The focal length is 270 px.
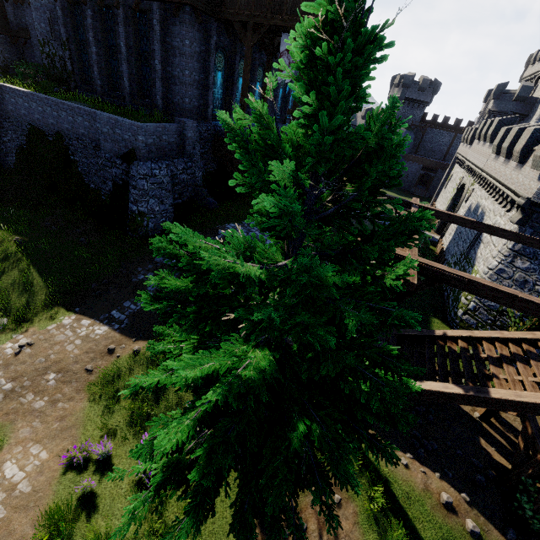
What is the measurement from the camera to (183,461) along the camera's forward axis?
15.2 ft

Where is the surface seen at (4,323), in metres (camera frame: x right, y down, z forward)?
(-11.76, 2.38, 11.97)

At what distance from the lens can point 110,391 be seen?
392 inches

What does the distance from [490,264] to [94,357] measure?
20.8 m

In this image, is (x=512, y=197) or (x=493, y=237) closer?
(x=512, y=197)

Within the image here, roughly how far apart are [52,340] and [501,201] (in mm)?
25959

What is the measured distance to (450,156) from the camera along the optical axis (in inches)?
2023

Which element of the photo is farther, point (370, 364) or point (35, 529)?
point (35, 529)

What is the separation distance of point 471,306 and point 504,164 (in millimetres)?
10437

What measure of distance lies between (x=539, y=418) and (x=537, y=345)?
242 inches

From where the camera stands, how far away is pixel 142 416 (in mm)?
9234

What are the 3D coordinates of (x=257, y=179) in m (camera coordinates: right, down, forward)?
(-0.14, -1.03, 3.07)

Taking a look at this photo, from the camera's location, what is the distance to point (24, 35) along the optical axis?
2527 centimetres

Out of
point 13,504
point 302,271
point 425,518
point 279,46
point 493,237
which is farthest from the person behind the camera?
point 279,46

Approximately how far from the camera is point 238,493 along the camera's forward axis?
5047 mm

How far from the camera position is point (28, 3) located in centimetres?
2314

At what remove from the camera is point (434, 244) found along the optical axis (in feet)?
98.0

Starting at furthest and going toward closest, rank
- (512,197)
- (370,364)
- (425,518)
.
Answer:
(512,197) > (425,518) > (370,364)

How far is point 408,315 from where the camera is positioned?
278 centimetres

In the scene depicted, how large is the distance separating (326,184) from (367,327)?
1.77 m

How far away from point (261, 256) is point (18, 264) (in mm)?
16684

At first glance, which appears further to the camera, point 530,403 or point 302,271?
point 530,403

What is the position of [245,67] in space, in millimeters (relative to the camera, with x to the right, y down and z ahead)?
(-1589, -12899, 17234)
